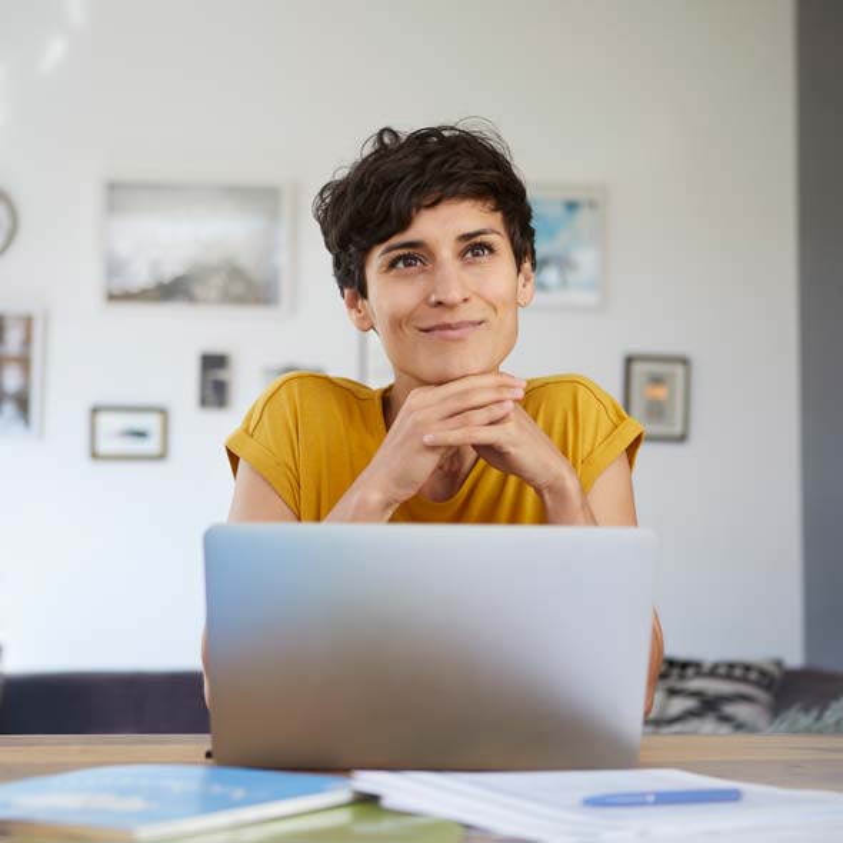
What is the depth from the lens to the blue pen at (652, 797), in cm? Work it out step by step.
Opposite edges: (582, 801), (741, 794)
Actual size across the line of sight ≈ 10.0 cm
Apparent size = √((741 − 582)² + (801 − 794)²) = 159 px
Focal length ≈ 1280 px
Depth = focal length × actual size / apparent size = 1280 × 10.0 / 159 = 80.5 cm
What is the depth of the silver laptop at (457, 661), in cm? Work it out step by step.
Opposite edges: (206, 646), (650, 646)
Actual size across the line of sight ≈ 31.0 cm
Apparent size = 650 − 206 = 444 px
Depth = focal length × actual size / apparent size = 1280 × 31.0 / 444 = 89.4 cm
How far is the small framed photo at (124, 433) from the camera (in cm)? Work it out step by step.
Opposite edges: (89, 432), (168, 432)
Actual size across the line of sight ≈ 25.7 cm
Apparent size = 168 − 89 = 79 px
Depth = focal length × actual size / apparent size = 1280 × 25.7 / 79 = 416.4 cm
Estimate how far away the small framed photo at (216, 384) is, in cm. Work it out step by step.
Opposite edges: (215, 352), (214, 409)
Actual size across the line of sight ≈ 18.8 cm
Apparent size = √((215 − 214)² + (409 − 352)²) = 57 px
Depth = focal length × actual size / apparent size = 1280 × 18.8 / 57 = 422.2 cm
